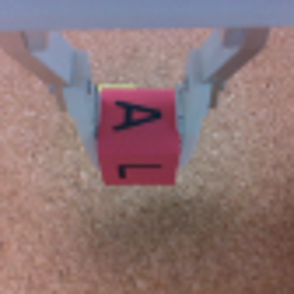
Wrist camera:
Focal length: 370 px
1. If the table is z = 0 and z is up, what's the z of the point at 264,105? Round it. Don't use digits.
zero centimetres
